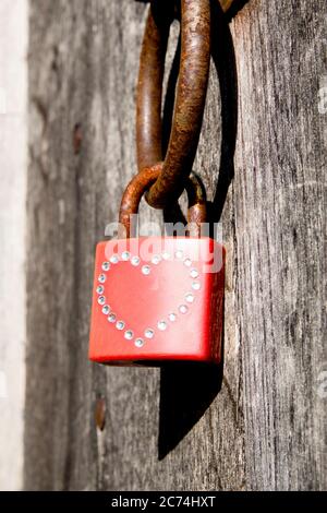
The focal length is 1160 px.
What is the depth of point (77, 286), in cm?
53.1
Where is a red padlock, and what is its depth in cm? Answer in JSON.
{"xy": [157, 294], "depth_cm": 36.6}
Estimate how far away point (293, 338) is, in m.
0.35
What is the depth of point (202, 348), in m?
0.36
